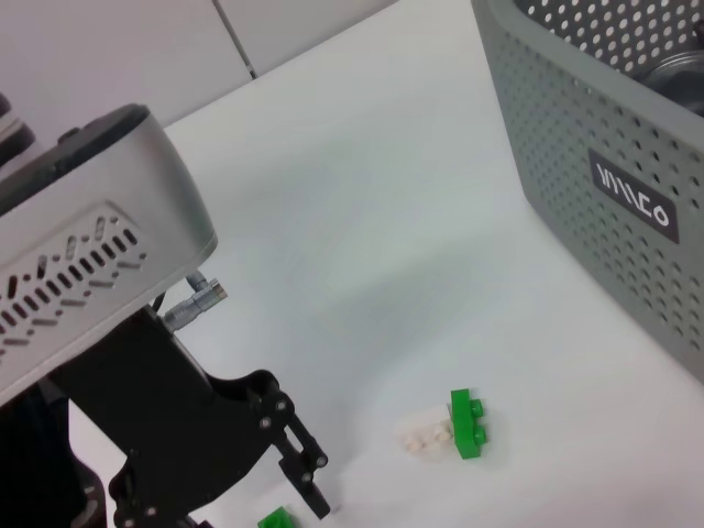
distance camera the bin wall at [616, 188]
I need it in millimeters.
About 286 millimeters.

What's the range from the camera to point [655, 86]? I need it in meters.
About 0.365 meters.

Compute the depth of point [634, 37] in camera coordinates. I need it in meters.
About 0.433 meters.

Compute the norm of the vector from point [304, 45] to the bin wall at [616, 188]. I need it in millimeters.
About 529 millimeters.

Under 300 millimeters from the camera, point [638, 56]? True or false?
False.

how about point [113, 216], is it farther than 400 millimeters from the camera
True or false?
False.

